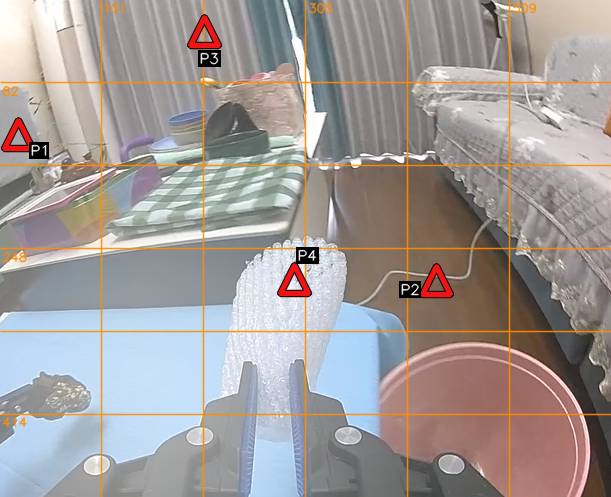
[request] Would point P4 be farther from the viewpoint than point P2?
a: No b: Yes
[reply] a: No
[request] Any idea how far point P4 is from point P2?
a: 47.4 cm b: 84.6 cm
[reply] b: 84.6 cm
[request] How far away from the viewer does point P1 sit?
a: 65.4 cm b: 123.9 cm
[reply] b: 123.9 cm
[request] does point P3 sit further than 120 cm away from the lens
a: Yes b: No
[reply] a: Yes
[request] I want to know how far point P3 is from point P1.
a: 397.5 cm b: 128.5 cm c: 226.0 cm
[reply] b: 128.5 cm
